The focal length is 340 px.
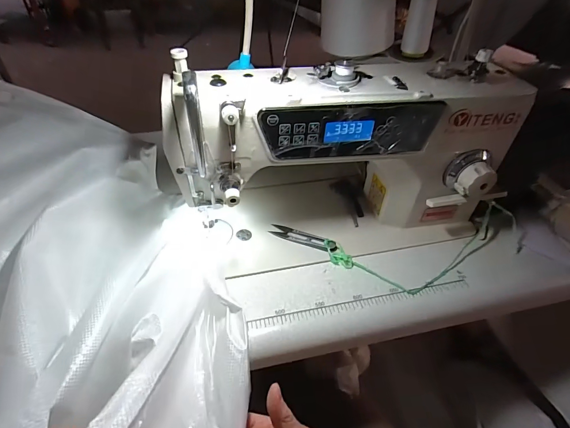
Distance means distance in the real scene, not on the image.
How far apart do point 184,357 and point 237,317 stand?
0.209ft

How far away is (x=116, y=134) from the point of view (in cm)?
52.6

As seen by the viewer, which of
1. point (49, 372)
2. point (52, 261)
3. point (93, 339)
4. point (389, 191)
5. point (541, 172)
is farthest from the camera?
point (541, 172)

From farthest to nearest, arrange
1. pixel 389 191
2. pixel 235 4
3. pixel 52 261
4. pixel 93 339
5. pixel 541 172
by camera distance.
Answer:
pixel 235 4, pixel 541 172, pixel 389 191, pixel 52 261, pixel 93 339

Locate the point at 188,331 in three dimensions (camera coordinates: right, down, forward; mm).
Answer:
(-94, 115, 330)

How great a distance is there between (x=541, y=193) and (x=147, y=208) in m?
0.614

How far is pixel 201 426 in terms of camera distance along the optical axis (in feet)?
0.953

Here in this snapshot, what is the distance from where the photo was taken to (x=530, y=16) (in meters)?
1.517

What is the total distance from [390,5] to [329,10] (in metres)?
0.123

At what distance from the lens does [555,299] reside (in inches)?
17.20

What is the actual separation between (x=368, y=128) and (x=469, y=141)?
14.0cm

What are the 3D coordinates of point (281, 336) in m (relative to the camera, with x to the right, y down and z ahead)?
(-0.004, 0.141, 0.389)

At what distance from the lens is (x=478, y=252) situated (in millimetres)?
471

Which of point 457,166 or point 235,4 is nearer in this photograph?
point 457,166

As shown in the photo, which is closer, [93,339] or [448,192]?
[93,339]

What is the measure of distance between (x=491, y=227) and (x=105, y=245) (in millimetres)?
535

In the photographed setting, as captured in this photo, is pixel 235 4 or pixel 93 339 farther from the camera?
pixel 235 4

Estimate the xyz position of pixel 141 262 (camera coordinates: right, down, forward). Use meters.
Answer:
(-0.172, 0.058, 0.406)

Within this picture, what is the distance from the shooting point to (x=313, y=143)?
37.5 cm

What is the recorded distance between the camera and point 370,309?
41.2cm

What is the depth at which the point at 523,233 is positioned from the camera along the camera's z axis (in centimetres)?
48.8

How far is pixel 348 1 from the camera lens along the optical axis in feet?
2.182

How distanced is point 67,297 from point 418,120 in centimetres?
42.5
